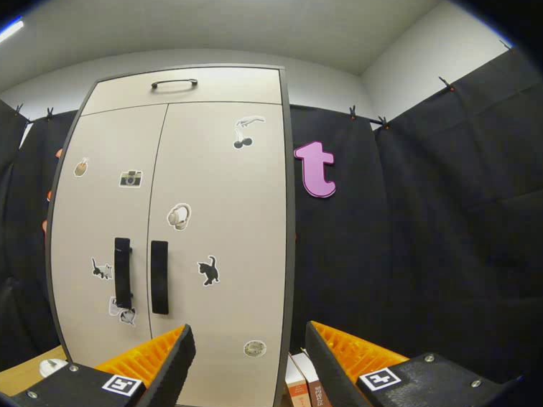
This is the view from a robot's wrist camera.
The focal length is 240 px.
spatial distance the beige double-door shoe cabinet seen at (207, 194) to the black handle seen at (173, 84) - 0.359 metres.
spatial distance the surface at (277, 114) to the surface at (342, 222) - 0.592 metres.
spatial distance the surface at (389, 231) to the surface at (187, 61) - 2.072 metres.
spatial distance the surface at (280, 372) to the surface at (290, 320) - 0.142 metres.
